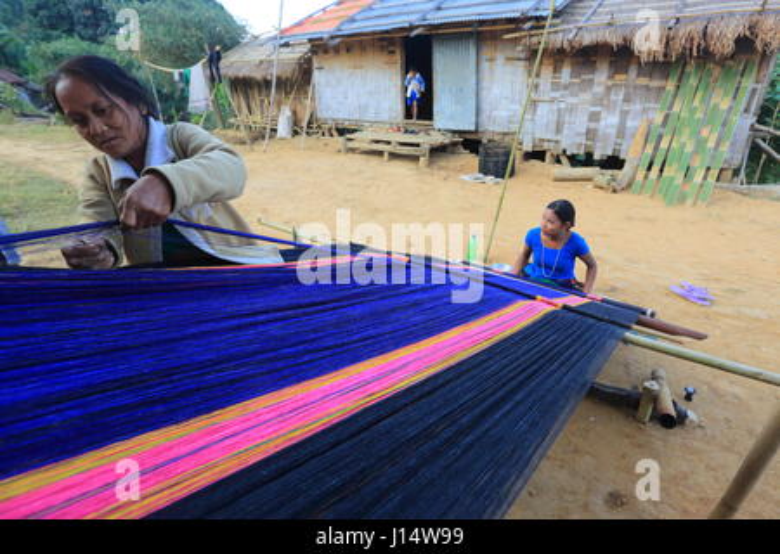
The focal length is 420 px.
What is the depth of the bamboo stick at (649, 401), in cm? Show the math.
Edge pixels: (652, 380), (643, 423)
Physical size ≈ 20.1 cm
Size in the image = √((652 − 643)² + (423 − 380)²) = 44 px
Distance = focal length × physical size / size in the image = 420 × 20.1 / 44 = 191.9 cm
